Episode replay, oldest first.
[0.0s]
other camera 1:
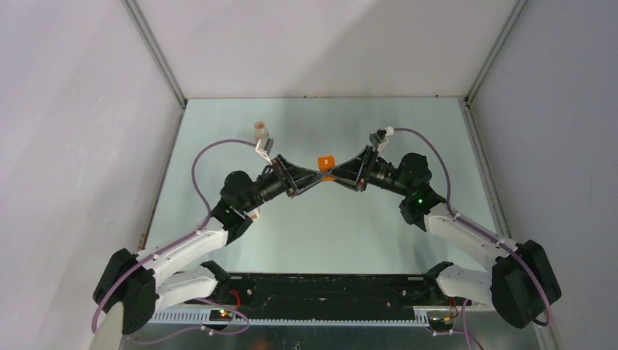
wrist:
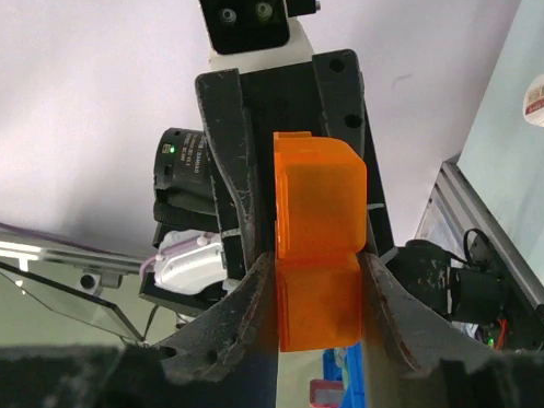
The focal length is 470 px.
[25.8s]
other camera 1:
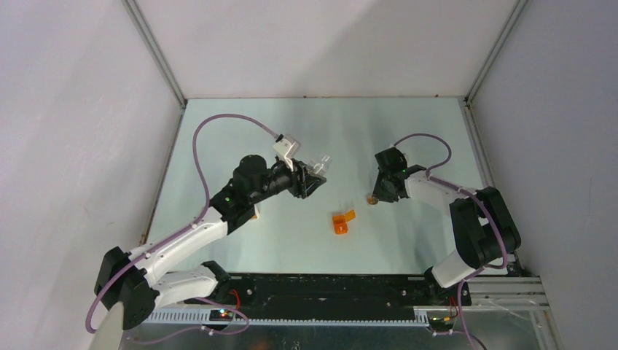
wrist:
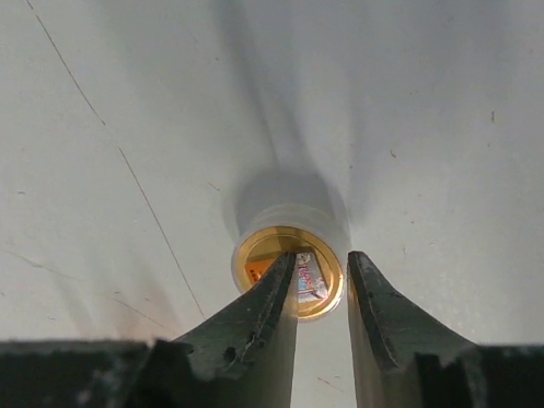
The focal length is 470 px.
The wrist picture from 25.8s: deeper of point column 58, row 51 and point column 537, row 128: Point column 58, row 51.
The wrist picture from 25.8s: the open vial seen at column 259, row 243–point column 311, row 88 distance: 53 mm.
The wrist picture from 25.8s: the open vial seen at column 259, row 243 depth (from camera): 158 mm.
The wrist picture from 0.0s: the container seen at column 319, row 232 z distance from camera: 117 mm.
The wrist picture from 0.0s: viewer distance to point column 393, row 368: 72 mm.
